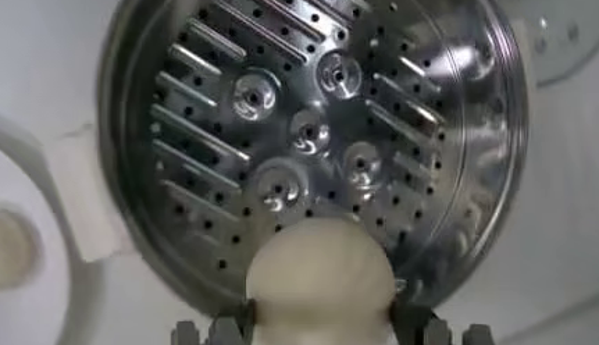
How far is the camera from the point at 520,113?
34.7 centimetres

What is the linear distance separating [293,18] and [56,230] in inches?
11.86

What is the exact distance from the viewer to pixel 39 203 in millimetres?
443

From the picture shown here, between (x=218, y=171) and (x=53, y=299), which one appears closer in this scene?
(x=218, y=171)

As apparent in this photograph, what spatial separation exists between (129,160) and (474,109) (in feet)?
0.886

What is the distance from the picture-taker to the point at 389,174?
0.393 meters

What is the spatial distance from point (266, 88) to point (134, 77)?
98mm

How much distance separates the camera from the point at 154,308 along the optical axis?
0.491 metres

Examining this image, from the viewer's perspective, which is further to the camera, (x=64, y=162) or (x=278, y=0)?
(x=278, y=0)

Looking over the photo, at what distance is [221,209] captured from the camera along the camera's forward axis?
0.362 meters

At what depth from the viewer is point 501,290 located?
60.2cm

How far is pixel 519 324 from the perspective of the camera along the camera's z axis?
0.609 m

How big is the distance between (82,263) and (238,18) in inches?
11.77

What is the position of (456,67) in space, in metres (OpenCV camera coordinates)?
(0.130, -0.086, 0.388)

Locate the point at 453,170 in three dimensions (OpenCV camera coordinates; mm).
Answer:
(132, -1, 395)

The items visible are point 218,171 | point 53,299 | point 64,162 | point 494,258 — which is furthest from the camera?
point 494,258

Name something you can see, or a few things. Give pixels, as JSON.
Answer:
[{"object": "baozi", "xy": [320, 284]}]

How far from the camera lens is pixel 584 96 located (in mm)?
631
